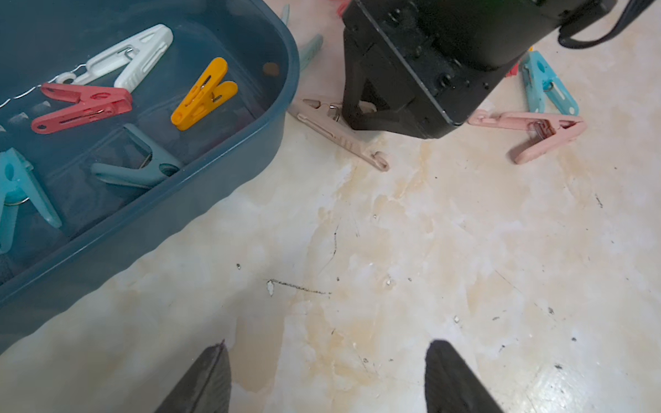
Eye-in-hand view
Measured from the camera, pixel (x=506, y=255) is 9.0 inches away.
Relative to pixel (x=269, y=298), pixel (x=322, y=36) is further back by 2.9 inches.
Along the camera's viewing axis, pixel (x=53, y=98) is 9.0 inches out.
